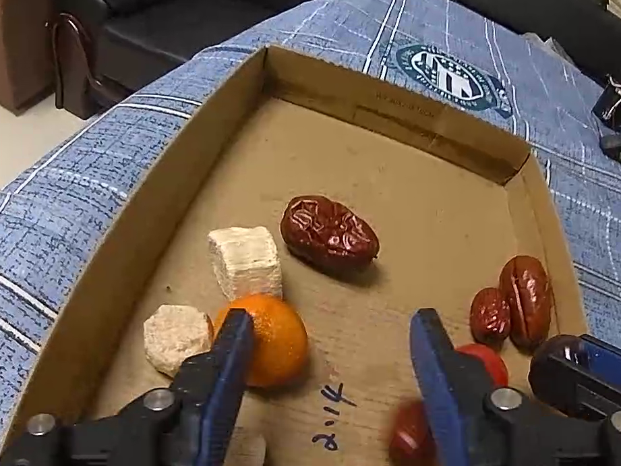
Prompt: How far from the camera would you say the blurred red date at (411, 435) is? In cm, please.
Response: 13.1 cm.

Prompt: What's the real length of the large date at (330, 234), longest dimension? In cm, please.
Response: 4.4 cm.

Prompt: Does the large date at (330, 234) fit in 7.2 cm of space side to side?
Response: Yes.

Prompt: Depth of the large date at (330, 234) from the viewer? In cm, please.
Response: 17.5 cm.

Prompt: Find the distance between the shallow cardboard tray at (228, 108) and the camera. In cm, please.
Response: 22.0 cm.

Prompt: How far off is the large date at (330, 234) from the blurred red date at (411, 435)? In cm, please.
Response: 8.8 cm.

